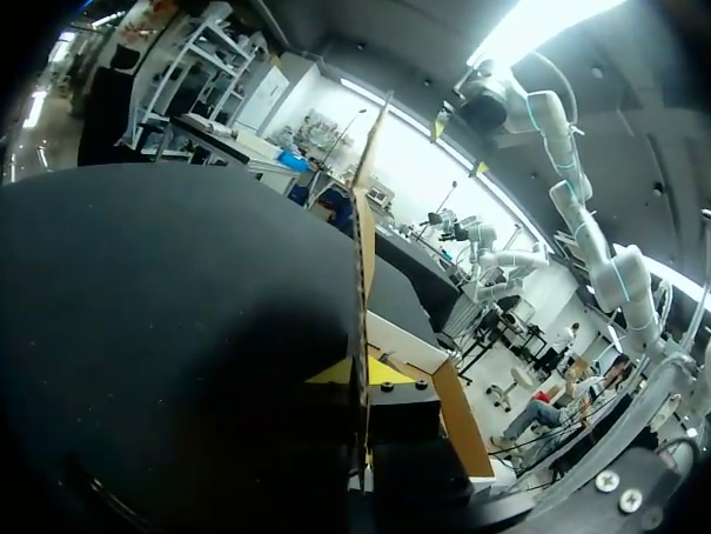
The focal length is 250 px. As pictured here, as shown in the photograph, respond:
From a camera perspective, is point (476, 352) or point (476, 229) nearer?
point (476, 229)

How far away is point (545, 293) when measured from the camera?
4.61 m

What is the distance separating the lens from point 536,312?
4674mm

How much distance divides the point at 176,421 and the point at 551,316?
645.4 cm

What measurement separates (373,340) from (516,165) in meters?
4.97

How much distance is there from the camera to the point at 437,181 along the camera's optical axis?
14.262 feet

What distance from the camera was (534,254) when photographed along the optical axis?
47.86 inches

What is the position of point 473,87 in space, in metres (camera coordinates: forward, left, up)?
(0.338, -0.220, 0.342)

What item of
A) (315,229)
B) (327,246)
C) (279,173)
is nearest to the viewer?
(327,246)

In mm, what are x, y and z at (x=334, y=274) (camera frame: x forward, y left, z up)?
(446, 38, -14)

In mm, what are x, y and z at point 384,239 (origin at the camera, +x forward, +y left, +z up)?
(1220, -146, 137)

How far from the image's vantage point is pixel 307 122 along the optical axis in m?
4.24

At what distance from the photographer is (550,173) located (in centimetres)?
329.2

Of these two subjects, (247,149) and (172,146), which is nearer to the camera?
(247,149)

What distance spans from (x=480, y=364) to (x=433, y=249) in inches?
80.54

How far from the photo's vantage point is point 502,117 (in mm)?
321

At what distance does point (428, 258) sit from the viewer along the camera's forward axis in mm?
1665

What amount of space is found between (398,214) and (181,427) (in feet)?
15.50

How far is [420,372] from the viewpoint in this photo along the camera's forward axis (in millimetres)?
319

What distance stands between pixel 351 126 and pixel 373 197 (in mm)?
1484

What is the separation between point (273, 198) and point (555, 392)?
407.6 centimetres

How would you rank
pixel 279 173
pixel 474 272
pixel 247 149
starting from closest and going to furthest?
pixel 247 149, pixel 279 173, pixel 474 272
